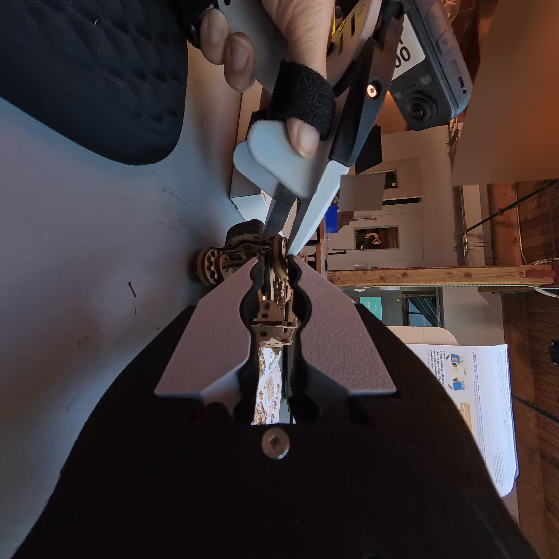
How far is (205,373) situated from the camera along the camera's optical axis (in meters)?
0.069

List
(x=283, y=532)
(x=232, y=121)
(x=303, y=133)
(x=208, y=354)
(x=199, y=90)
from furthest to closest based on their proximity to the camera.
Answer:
(x=232, y=121) → (x=199, y=90) → (x=303, y=133) → (x=208, y=354) → (x=283, y=532)

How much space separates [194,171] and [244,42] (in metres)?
0.082

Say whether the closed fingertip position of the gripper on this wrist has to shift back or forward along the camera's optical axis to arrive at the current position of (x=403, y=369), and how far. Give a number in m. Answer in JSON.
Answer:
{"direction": "back", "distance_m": 0.083}

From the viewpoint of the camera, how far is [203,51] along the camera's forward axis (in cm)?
13.6

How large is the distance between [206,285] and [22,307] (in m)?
0.112

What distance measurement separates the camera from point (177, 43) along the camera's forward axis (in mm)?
133

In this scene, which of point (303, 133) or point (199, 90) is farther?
point (199, 90)

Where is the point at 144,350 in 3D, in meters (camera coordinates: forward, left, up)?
(0.076, 0.044, -0.023)

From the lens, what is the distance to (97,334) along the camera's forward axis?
0.104m

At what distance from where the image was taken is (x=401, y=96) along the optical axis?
0.183 meters

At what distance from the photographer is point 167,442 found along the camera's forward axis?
5.1 cm

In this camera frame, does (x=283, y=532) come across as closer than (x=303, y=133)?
Yes

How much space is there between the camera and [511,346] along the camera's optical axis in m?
3.387

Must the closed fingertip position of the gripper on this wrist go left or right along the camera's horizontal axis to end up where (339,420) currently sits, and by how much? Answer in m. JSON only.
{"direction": "right", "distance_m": 0.016}

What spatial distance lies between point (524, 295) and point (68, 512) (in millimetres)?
4902

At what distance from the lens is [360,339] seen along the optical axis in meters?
0.079

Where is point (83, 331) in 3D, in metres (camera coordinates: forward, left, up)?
(0.098, 0.082, -0.022)

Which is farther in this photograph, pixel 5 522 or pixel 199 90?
pixel 199 90

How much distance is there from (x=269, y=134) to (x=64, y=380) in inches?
5.86

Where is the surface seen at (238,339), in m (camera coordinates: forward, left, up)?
(0.080, 0.014, -0.021)

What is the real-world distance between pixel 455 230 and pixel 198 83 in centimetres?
532.3

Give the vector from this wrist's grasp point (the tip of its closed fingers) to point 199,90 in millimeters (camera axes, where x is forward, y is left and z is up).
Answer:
(33, 61, 137)

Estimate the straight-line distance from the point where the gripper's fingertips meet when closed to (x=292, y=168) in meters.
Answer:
0.055

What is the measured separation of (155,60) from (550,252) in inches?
179.59

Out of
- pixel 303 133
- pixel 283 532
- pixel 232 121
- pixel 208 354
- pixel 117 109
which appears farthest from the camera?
pixel 232 121

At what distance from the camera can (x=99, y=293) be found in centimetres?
10.5
